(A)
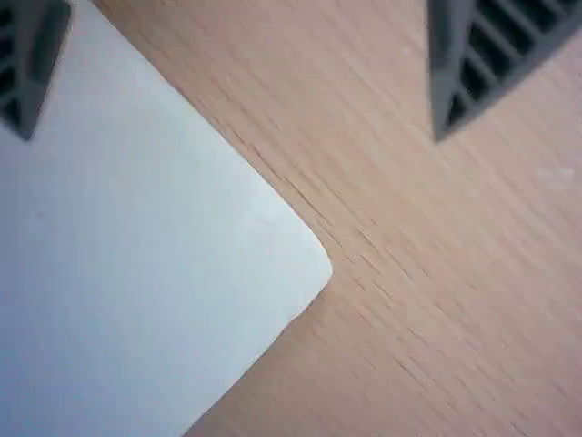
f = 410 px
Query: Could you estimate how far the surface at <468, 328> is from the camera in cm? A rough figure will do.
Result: 21 cm
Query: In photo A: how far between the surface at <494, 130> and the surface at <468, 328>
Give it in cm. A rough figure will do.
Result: 10 cm
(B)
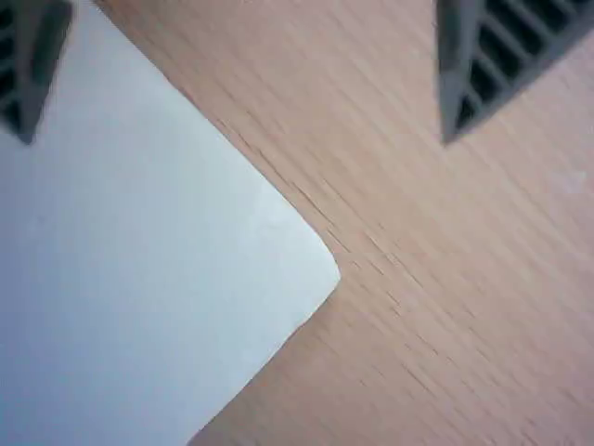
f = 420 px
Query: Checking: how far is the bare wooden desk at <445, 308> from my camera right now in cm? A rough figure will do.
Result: 21 cm
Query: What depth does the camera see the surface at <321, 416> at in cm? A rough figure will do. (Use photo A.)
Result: 23 cm
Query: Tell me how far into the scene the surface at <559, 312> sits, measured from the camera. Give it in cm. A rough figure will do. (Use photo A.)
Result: 21 cm
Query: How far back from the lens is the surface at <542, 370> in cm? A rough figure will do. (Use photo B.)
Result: 21 cm
